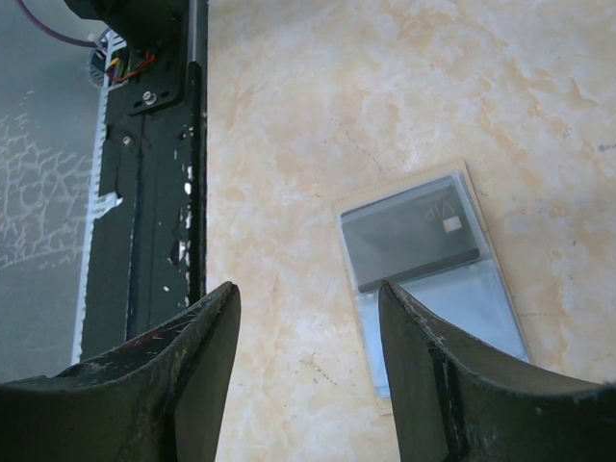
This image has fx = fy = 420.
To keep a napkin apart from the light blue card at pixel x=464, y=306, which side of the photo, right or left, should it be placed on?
left
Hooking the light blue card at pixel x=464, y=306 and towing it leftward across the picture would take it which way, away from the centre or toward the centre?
toward the centre
